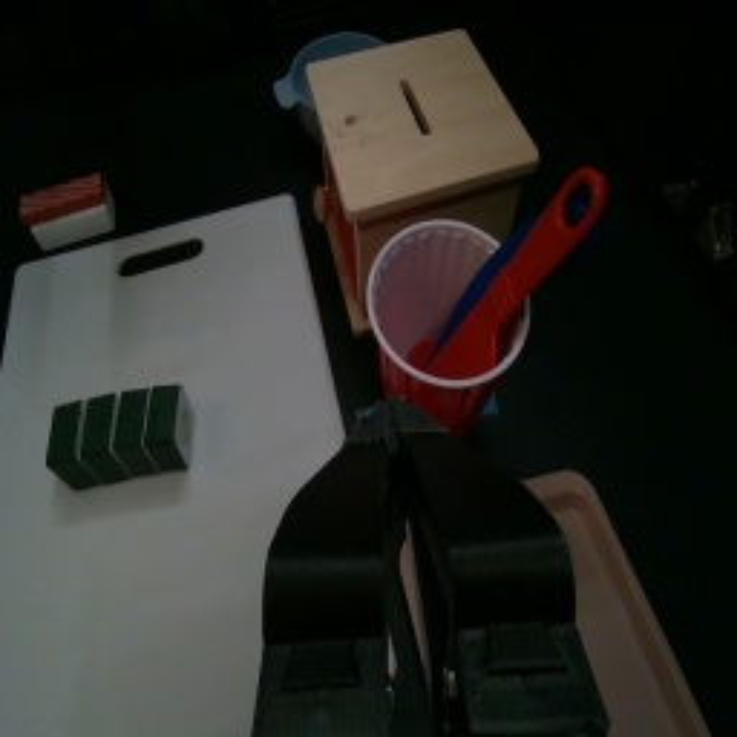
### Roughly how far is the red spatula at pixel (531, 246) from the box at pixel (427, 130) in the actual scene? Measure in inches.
5.6 in

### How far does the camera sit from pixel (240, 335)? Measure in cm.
40.3 cm

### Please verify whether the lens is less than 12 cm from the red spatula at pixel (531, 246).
no

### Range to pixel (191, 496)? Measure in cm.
33.9 cm

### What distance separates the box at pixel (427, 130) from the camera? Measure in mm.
352 mm

